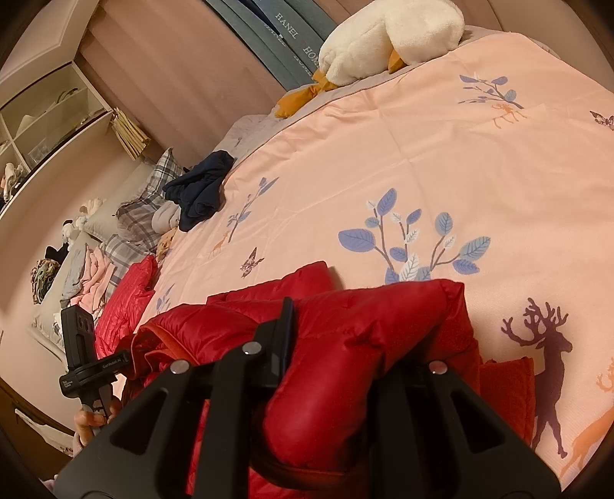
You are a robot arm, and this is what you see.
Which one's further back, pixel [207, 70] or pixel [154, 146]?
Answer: pixel [154, 146]
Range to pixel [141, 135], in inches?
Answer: 47.0
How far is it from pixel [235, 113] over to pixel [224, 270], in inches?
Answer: 48.5
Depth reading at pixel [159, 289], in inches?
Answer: 25.6
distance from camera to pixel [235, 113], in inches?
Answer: 49.3
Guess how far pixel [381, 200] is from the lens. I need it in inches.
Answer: 10.7
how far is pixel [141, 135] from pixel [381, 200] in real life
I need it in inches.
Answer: 66.7
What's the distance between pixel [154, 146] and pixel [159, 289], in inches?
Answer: 54.9
